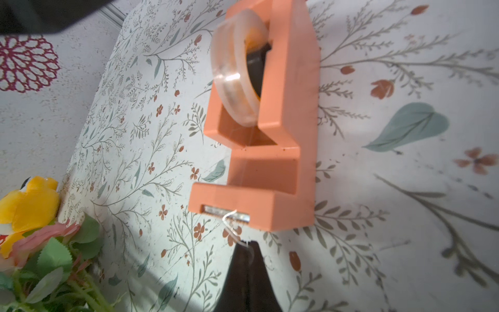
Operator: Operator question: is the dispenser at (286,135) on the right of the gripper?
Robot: Yes
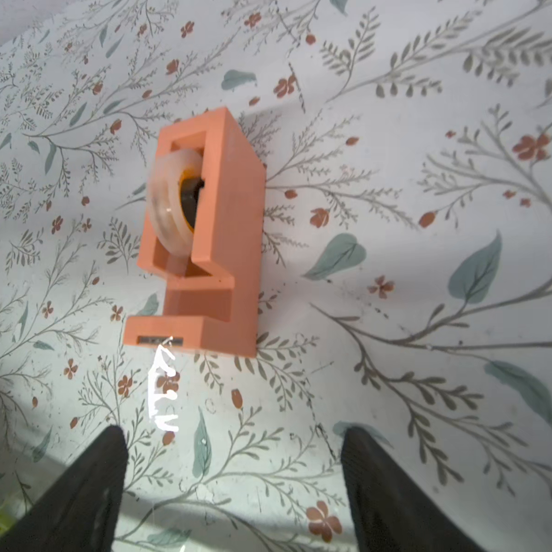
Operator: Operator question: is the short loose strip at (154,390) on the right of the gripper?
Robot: No
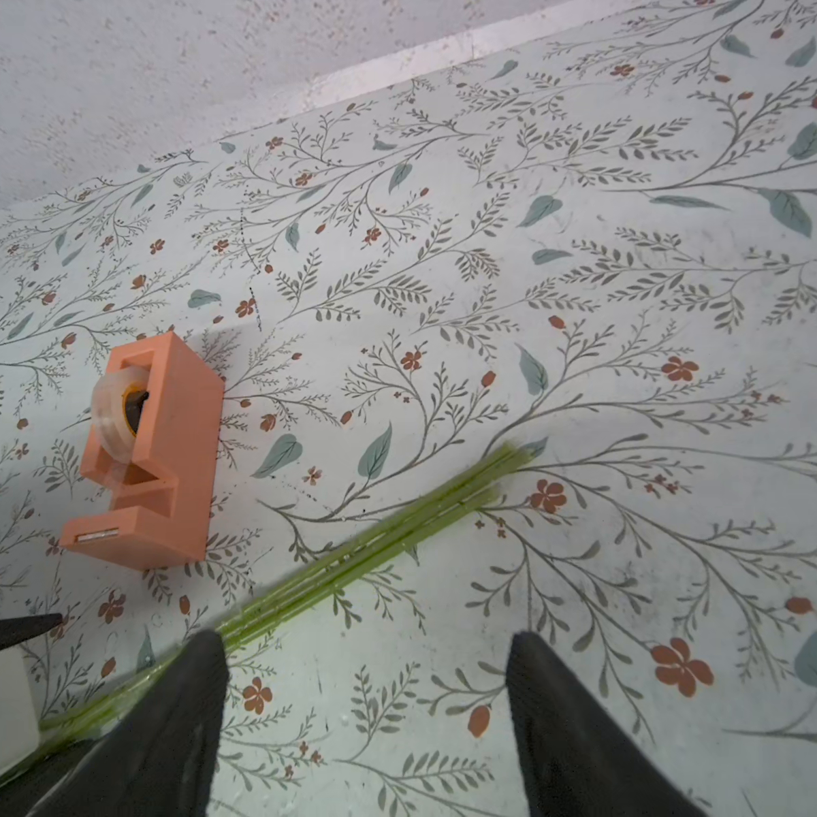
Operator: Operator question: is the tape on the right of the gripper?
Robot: No
